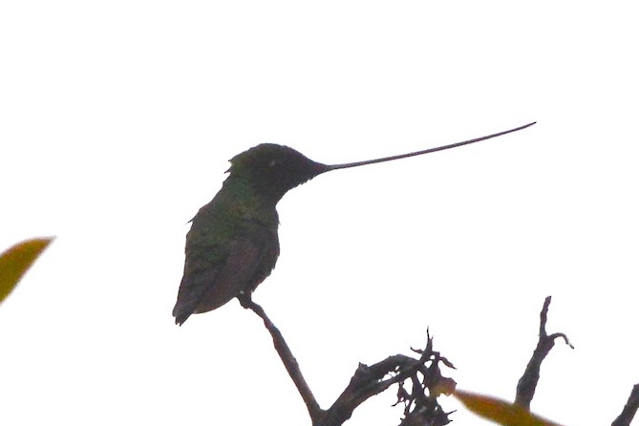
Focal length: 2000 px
- I need the width of the dark bird silhouette. (in cm) Roughly is fine.
= 4
- Let me know the depth of the dark bird silhouette. (in cm) Roughly is fine.
= 82
